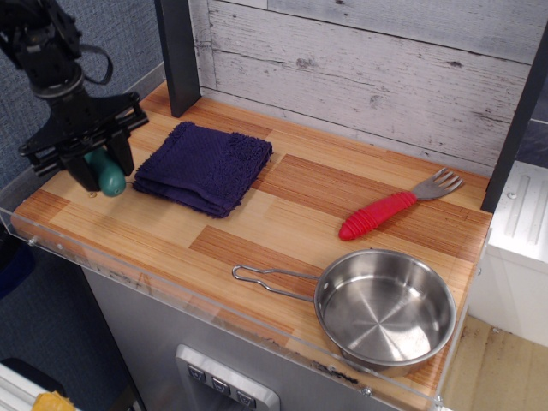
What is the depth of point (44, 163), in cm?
41.9
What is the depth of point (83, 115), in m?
0.402
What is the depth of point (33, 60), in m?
0.355
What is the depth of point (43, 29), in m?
0.360
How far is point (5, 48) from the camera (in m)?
0.350
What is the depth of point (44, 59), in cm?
35.6
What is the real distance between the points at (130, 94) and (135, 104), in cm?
0.9
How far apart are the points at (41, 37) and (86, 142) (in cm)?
9.7
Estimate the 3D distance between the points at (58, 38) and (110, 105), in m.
0.075
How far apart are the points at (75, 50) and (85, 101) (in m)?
0.041
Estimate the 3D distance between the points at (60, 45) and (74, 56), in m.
0.012
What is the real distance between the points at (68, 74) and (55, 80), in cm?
1.0
